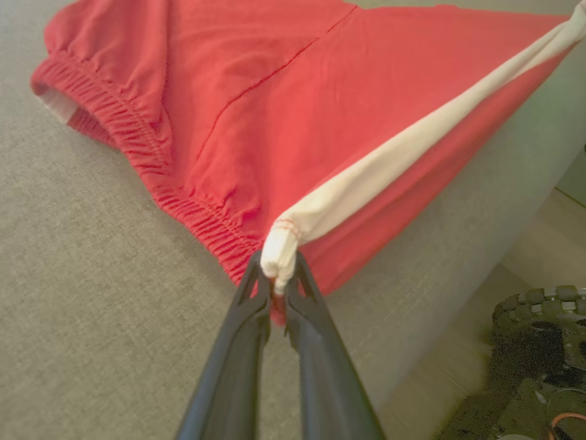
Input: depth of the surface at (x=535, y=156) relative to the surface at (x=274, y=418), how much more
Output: 10.9 cm
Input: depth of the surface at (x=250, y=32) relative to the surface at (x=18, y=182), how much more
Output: 6.9 cm
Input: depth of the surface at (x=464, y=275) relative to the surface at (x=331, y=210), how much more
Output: 6.5 cm
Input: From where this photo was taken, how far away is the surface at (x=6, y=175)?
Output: 14.3 cm
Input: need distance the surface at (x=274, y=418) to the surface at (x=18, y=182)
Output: 17.1 cm
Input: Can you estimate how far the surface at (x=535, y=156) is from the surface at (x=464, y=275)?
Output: 12.9 cm
